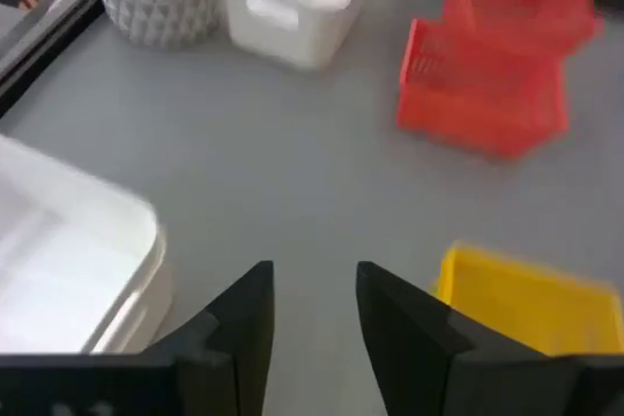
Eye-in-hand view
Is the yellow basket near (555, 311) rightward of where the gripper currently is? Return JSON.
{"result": true}
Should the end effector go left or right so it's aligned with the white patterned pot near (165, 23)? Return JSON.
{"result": "left"}
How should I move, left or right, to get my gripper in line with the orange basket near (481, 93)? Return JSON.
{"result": "right"}
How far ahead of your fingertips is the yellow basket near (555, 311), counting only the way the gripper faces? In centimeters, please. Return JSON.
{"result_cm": 14.2}
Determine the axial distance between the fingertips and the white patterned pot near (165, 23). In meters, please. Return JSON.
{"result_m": 0.342}
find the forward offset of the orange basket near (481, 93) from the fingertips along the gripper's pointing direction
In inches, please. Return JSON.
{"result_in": 13.8}
